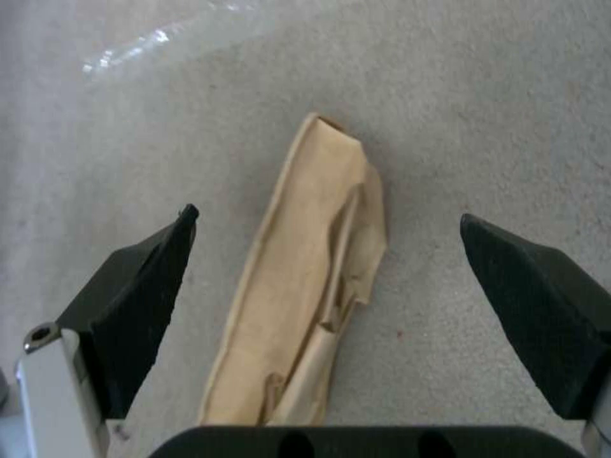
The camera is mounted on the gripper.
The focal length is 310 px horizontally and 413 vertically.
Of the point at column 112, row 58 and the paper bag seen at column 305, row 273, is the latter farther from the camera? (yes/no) no
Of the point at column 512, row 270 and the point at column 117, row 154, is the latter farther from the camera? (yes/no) yes
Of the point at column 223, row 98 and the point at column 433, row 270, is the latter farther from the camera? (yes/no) no
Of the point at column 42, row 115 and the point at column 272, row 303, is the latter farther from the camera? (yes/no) no
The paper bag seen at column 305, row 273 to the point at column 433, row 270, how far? Around 8 cm, point to point.
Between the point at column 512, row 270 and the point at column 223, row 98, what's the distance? I get 24 cm.
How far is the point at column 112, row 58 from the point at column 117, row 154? Somewhere around 8 cm.
